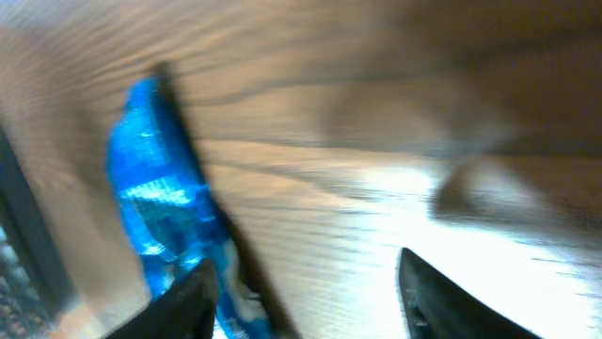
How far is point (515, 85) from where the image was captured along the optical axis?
0.078 m

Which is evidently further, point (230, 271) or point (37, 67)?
point (37, 67)

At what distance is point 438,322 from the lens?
61 mm

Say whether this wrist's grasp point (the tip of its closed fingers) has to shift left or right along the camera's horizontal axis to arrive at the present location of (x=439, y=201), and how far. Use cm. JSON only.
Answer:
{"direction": "right", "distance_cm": 4.7}

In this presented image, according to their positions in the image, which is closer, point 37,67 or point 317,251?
point 317,251

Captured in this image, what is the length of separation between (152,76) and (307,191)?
0.112 m

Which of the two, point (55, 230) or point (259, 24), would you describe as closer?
point (259, 24)

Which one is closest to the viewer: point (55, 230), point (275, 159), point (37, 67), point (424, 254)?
point (424, 254)

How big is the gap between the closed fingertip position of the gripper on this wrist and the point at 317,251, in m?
0.047

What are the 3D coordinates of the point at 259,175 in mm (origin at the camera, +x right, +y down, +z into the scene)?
(-19, 4, 146)

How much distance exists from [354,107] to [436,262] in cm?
6.2

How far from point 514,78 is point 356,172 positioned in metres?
0.056

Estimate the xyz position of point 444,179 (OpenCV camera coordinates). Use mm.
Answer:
(46, 4, 97)

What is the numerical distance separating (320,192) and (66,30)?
0.219 metres

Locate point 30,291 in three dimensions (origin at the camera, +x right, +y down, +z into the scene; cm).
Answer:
(-39.9, 18.4, 45.1)

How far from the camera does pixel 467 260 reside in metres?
0.101

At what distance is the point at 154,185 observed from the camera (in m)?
0.164

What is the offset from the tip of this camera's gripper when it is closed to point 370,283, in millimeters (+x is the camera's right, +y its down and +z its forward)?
(31, 14, 34)

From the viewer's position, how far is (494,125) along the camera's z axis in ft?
0.275

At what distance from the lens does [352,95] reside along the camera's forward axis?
105 millimetres

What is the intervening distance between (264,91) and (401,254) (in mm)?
81

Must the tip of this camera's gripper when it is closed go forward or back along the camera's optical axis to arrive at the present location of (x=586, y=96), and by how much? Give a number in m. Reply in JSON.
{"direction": "back", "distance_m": 0.024}

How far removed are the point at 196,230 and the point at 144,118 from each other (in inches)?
2.55

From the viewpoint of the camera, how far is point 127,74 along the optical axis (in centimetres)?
18.5

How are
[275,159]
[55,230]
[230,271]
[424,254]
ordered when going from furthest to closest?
[55,230]
[230,271]
[275,159]
[424,254]

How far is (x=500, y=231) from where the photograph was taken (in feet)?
0.302

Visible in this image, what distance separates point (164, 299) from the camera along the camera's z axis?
66 mm
